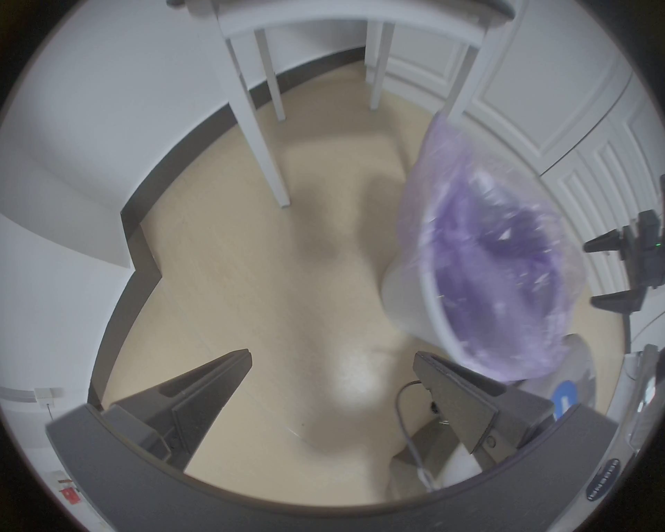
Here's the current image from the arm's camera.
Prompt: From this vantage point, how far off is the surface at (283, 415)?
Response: 31.6cm

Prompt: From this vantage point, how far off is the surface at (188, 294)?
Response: 38.2cm

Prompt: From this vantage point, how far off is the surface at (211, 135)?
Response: 47.2cm

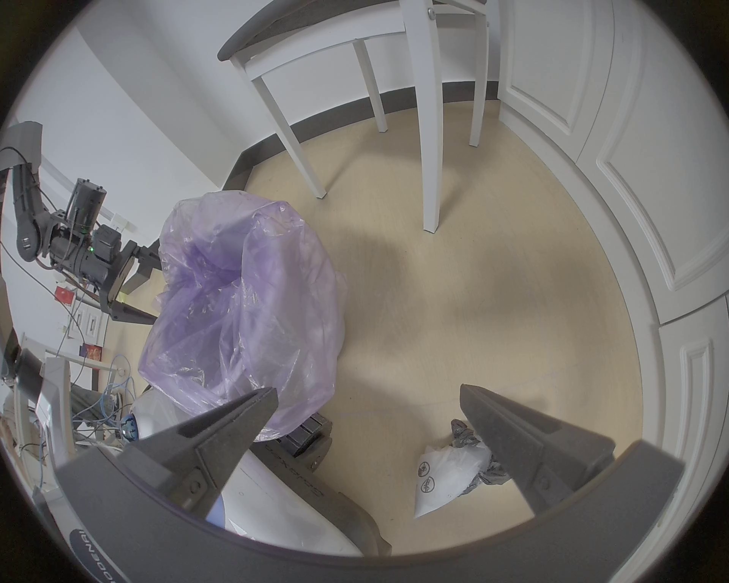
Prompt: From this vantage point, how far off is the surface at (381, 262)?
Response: 40.7cm

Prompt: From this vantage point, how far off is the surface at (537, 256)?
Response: 31.7cm

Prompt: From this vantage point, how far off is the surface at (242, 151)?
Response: 68.7cm

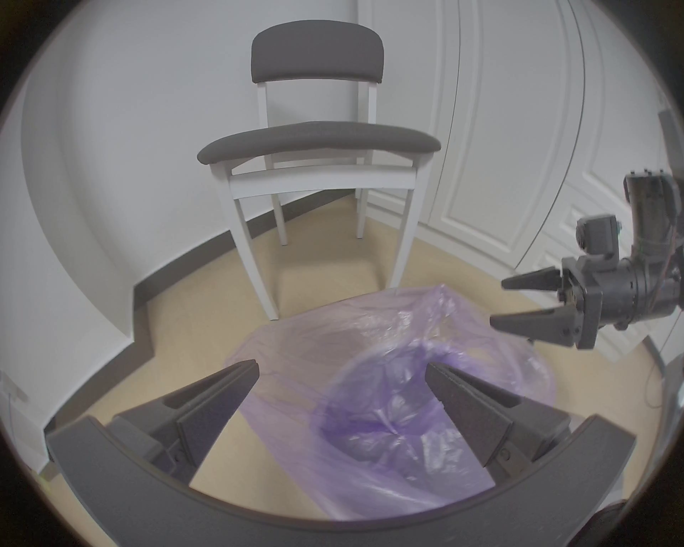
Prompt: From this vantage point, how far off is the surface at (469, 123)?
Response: 40.2cm

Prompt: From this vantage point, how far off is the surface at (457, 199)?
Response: 58.3cm

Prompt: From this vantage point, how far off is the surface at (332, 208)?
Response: 98.4cm

